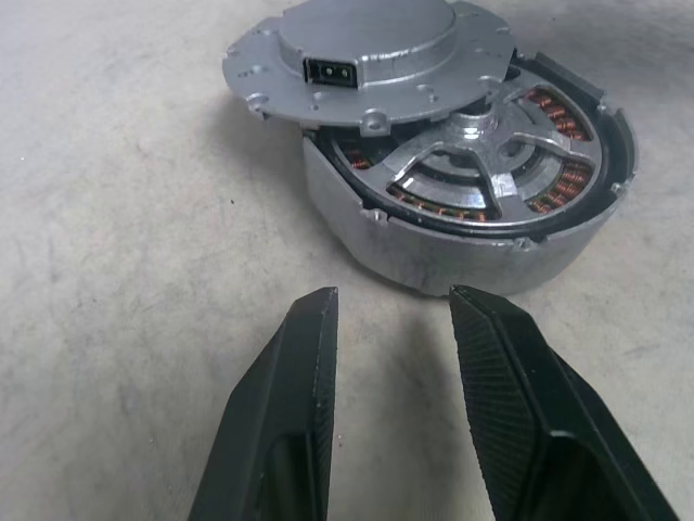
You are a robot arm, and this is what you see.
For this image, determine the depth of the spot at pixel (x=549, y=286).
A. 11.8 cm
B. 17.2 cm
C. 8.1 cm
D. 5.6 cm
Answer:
A
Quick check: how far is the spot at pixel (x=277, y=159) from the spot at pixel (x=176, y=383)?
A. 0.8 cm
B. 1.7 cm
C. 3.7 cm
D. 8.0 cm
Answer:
D
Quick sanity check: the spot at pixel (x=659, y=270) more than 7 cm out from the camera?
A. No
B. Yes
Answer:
B
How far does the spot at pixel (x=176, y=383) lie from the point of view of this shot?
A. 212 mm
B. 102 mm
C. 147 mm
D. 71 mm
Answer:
B
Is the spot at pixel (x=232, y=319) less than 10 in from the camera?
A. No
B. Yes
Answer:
B
